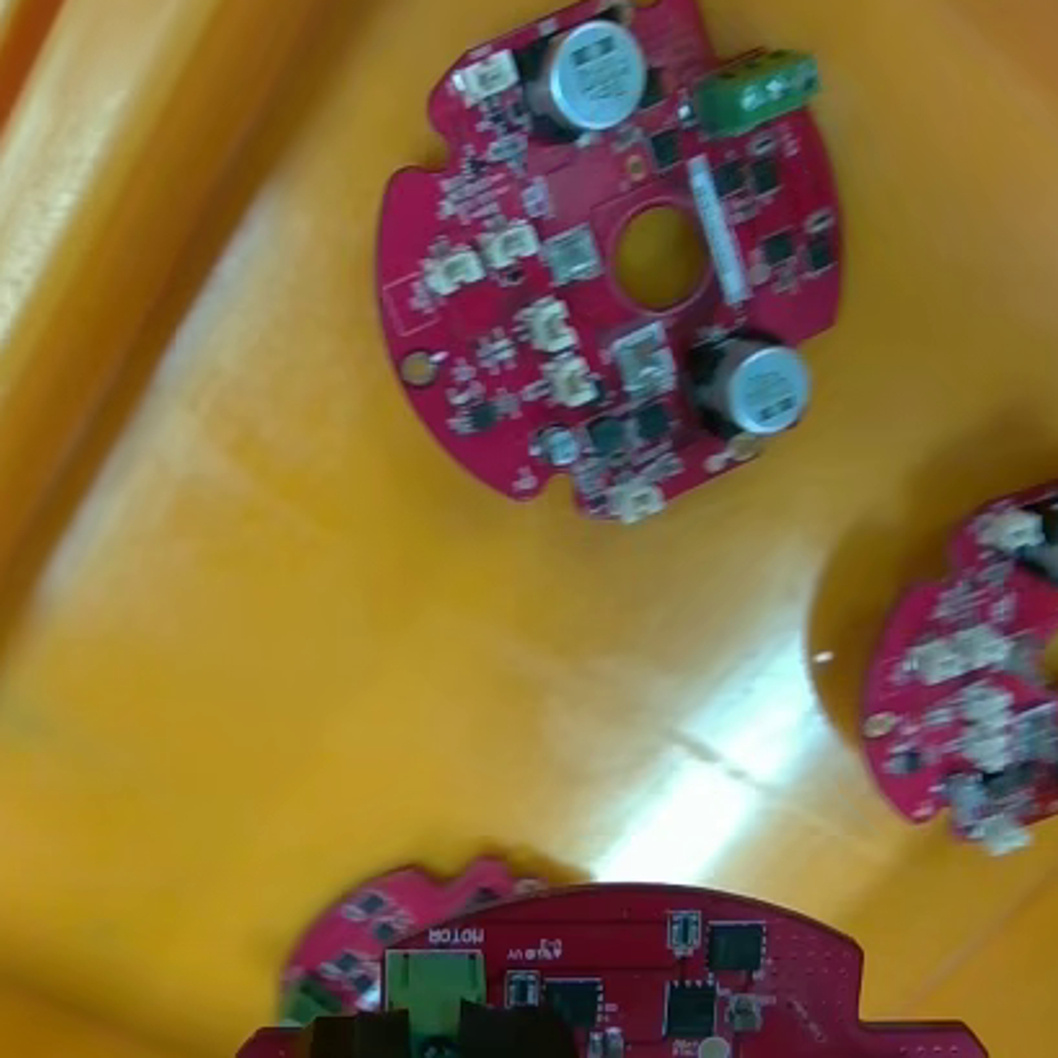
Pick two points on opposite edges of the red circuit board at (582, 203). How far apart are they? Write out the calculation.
Physical span ≈ 9.2 cm
Endpoints: (499, 36), (718, 474)
Span in pixels = √((718 − 499)² + (474 − 36)²) = 490 px
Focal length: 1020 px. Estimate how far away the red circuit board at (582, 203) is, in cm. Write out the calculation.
Depth = focal length × physical span ÷ span in pixels = 1020 × 9.2 ÷ 490 = 19.2 cm
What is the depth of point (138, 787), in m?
0.24
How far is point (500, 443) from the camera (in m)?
0.19
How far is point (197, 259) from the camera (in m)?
0.19
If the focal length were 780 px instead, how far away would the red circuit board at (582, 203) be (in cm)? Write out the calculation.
Depth = focal length × physical span ÷ span in pixels = 780 × 9.2 ÷ 490 = 14.6 cm
